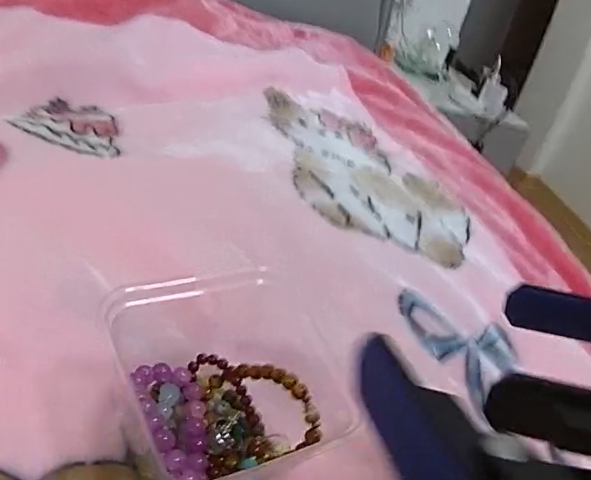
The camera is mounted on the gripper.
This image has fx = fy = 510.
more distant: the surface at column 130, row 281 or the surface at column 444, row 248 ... The surface at column 444, row 248.
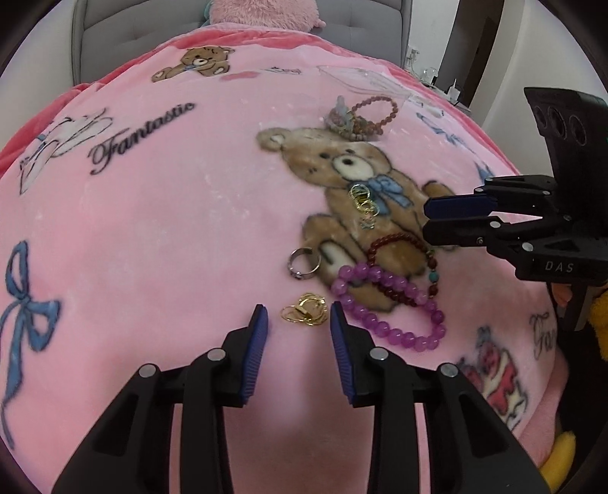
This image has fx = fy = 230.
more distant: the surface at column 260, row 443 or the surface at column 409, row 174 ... The surface at column 409, row 174.
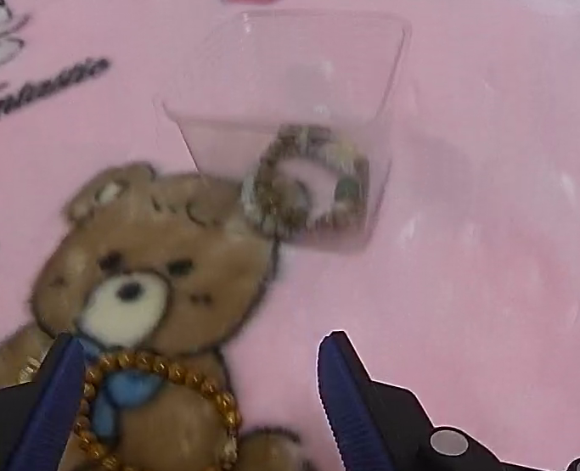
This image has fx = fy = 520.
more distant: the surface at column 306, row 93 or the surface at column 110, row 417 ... The surface at column 306, row 93.
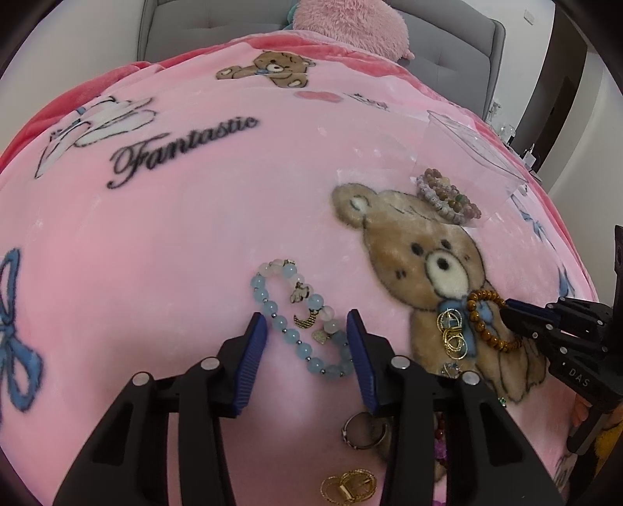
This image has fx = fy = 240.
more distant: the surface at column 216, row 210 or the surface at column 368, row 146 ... The surface at column 368, row 146.
